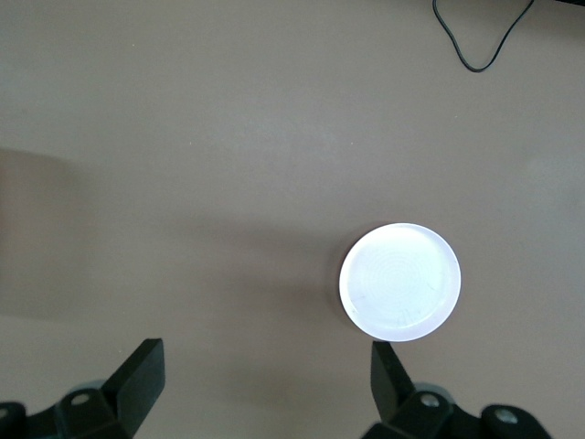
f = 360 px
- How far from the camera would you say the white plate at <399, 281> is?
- 0.549 meters from the camera.
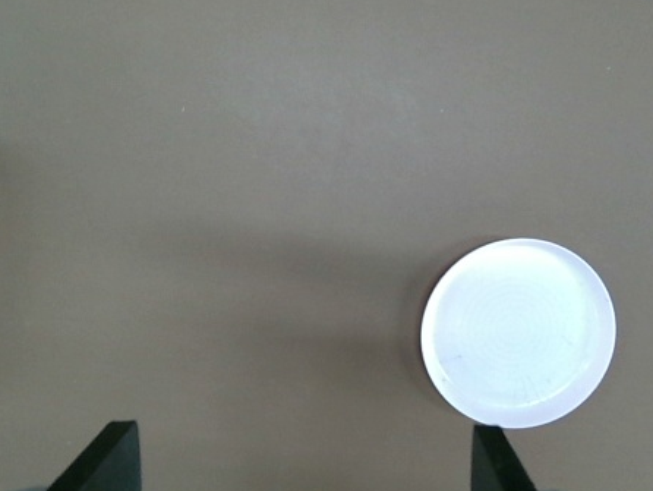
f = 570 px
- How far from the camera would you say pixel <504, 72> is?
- 0.518 meters from the camera.
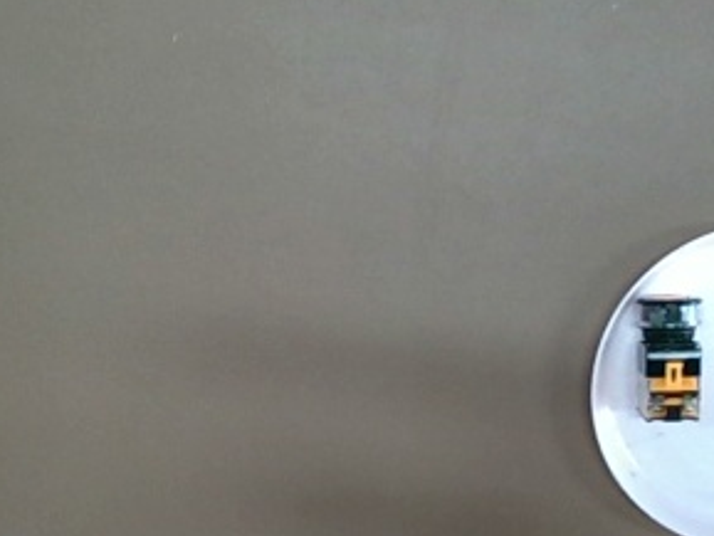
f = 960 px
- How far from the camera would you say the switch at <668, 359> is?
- 0.498 meters from the camera.
